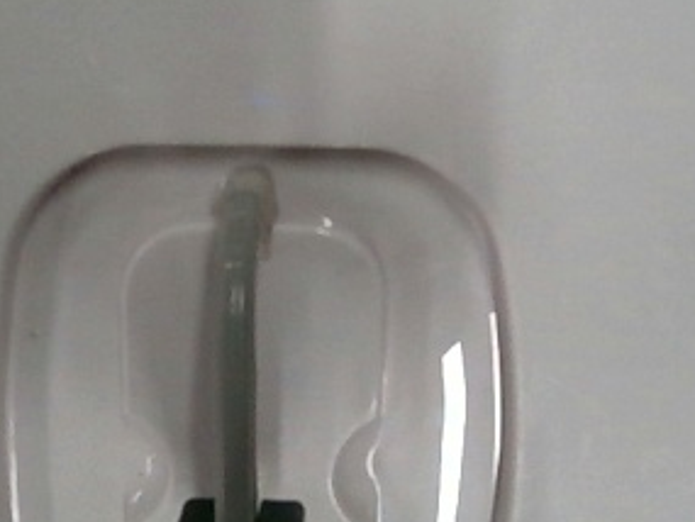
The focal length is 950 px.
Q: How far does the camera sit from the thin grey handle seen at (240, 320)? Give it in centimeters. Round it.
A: The camera is 16 centimeters from the thin grey handle seen at (240, 320).
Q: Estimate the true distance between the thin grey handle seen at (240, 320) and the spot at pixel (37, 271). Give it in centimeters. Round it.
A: Best guess: 4 centimeters.
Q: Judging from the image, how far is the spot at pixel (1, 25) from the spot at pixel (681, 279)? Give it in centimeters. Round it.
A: ~13 centimeters
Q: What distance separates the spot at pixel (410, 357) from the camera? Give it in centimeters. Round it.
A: It's 18 centimeters away.
